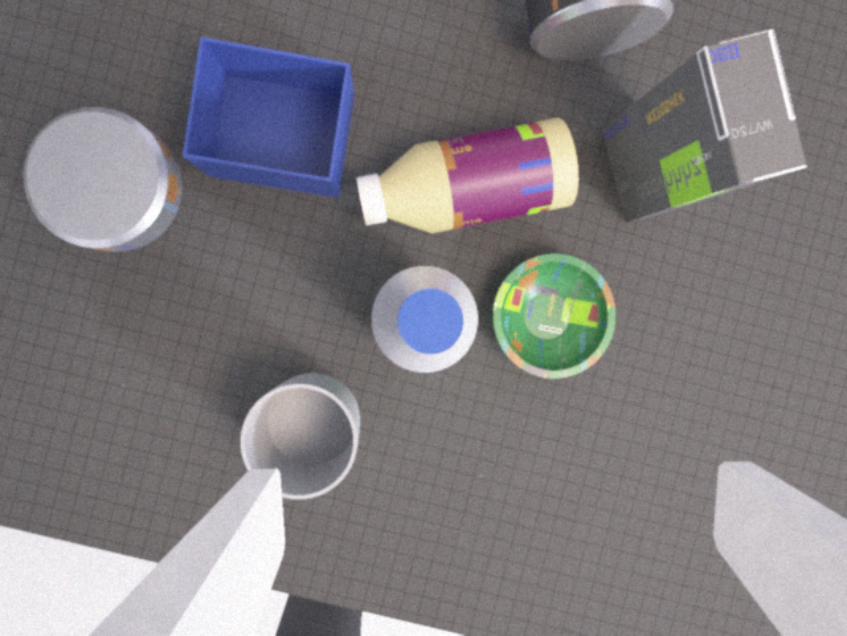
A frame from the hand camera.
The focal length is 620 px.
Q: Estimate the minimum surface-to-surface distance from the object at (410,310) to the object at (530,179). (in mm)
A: 26 mm
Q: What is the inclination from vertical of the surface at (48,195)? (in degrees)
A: 90°
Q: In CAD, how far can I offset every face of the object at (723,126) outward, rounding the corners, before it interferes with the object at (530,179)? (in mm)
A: 41 mm
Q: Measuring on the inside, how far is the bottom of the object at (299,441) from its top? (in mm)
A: 64 mm
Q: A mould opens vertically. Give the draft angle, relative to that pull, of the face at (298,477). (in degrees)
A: 1°
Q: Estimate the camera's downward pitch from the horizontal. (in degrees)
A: 86°
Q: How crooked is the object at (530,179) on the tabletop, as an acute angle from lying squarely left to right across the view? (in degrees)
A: 11°
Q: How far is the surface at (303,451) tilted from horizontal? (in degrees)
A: 0°
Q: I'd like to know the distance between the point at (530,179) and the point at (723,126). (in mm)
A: 110 mm
